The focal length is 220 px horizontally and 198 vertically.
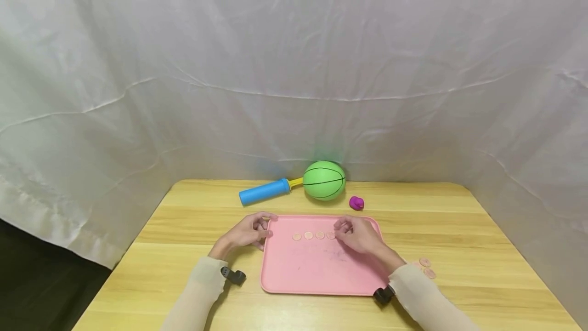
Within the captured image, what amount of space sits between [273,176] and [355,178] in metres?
0.289

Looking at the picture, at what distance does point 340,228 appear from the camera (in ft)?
1.962

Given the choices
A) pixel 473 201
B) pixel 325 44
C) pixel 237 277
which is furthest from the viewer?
pixel 473 201

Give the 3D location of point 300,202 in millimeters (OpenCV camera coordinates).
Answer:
(23, 133, 717)

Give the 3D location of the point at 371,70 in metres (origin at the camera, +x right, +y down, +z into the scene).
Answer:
(0.164, -0.218, 0.459)

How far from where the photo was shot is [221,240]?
50.5 cm

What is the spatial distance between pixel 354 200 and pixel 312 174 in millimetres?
159

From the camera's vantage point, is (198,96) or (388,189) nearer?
(198,96)

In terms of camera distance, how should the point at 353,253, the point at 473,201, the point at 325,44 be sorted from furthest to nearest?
the point at 473,201 → the point at 353,253 → the point at 325,44

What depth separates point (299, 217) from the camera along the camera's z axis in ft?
2.174

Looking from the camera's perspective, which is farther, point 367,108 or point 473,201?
point 473,201

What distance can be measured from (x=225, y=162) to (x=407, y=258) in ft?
2.003

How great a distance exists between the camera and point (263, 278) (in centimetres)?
51.6

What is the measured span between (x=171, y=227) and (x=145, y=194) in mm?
134

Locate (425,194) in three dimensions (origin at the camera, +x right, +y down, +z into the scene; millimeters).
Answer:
(441, 105, 728)

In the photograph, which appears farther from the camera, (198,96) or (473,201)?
(473,201)

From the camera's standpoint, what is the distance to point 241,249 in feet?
1.882

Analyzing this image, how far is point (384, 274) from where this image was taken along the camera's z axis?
1.692 feet

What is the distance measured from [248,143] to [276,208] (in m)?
0.242

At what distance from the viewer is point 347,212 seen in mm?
669

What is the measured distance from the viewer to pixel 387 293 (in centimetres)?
43.9

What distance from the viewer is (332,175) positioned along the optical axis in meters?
0.646

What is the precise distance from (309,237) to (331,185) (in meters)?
0.175
